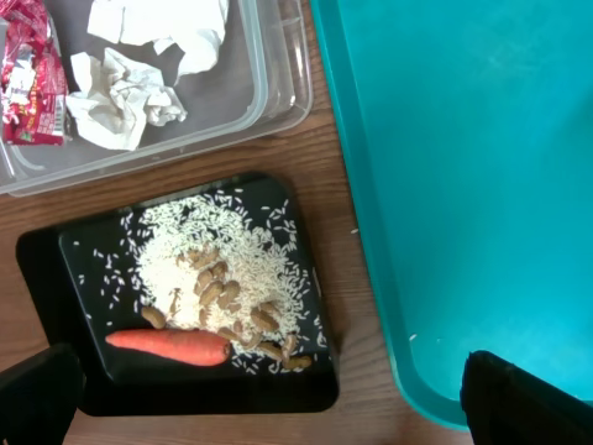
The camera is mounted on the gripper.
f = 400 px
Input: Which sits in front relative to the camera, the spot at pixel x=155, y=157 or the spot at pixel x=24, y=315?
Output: The spot at pixel x=155, y=157
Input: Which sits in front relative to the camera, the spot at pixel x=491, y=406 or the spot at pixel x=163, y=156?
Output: The spot at pixel x=491, y=406
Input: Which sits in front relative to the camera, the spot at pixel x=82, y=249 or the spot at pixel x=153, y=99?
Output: The spot at pixel x=153, y=99
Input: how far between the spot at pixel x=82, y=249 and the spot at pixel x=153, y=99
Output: 0.180 meters
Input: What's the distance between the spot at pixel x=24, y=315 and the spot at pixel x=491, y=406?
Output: 0.489 meters
